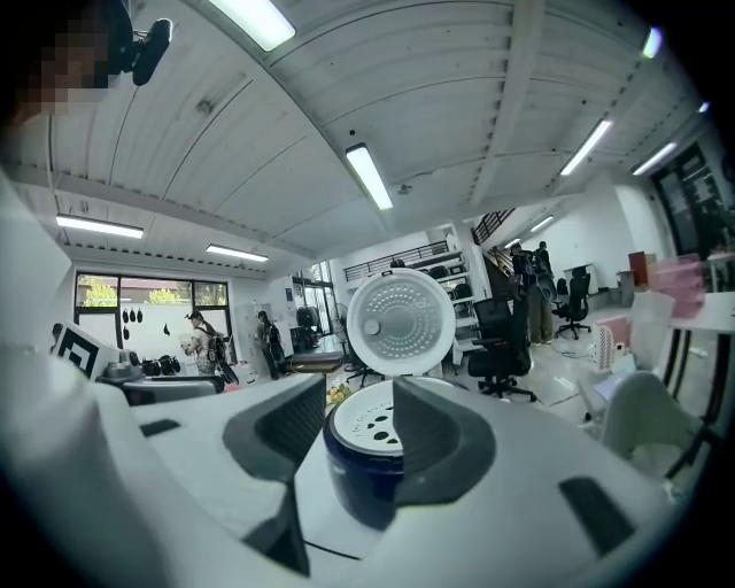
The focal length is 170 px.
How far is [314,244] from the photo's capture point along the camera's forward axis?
12.778ft

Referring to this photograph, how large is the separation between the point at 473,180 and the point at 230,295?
584.3cm

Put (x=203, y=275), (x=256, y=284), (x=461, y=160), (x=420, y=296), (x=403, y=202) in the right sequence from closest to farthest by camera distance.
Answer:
(x=420, y=296) → (x=461, y=160) → (x=403, y=202) → (x=203, y=275) → (x=256, y=284)

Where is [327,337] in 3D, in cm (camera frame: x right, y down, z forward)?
(-87.6, 129.5, 512.8)

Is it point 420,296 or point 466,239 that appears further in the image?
point 466,239

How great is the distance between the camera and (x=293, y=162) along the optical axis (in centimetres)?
159.3

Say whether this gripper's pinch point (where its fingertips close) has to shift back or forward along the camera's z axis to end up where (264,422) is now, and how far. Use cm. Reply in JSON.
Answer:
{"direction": "back", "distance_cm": 5.4}

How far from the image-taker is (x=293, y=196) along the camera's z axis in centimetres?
217.7

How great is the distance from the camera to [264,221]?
255.2cm

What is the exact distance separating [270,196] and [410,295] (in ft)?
8.114

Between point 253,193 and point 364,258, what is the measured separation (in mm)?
3186

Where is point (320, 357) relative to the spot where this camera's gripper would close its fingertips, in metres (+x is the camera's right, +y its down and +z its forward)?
(-0.891, 1.540, 4.059)

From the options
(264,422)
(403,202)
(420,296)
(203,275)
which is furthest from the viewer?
(203,275)

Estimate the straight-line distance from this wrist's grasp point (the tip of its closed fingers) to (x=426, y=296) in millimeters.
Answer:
349

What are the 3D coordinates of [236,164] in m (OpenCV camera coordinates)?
(-1.284, -1.380, 1.365)

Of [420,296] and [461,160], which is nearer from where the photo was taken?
[420,296]

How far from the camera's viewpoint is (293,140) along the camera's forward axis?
4.336 feet

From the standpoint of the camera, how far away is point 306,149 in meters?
1.474

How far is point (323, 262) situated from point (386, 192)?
2.686 meters

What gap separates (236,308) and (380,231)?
398.4cm

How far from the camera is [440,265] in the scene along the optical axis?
3.036m

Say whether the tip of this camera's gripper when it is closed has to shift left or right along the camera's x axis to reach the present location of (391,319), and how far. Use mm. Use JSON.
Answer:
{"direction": "right", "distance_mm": 94}

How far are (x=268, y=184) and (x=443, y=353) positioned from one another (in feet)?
8.057

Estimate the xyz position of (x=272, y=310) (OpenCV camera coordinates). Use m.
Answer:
(-2.452, 0.478, 4.776)

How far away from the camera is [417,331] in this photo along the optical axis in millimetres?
408

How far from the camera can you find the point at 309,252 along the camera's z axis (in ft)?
13.727

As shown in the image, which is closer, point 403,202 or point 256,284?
point 403,202
